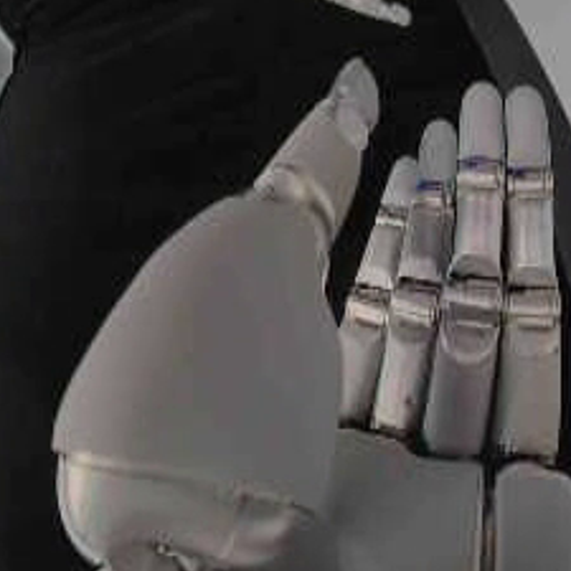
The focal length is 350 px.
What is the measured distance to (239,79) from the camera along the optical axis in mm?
862

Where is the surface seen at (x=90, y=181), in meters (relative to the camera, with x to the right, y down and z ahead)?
(-0.559, -0.223, 0.880)

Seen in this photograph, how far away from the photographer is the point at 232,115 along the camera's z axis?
830 mm

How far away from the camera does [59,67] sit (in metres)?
1.12

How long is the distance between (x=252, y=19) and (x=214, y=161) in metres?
0.44

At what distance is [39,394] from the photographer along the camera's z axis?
2.369 ft

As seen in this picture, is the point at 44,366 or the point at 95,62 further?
the point at 95,62

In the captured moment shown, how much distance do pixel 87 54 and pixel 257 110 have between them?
0.84 m

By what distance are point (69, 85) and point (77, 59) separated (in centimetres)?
12.2

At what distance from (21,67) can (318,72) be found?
1.44 metres

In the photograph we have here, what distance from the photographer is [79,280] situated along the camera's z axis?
0.79 metres

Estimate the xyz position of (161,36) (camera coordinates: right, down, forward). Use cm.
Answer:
(-43.4, -66.6, 101.3)

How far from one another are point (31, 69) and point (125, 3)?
505 mm

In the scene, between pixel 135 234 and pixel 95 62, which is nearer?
pixel 135 234

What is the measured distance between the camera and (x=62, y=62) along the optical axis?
44.35 inches

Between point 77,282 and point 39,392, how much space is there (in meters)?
0.24

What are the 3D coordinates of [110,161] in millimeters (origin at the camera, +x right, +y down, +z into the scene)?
(-499, -269, 884)

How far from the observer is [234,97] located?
2.780 feet

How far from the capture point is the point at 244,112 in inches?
32.39

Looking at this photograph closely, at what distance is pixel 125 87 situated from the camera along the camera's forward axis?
970 mm
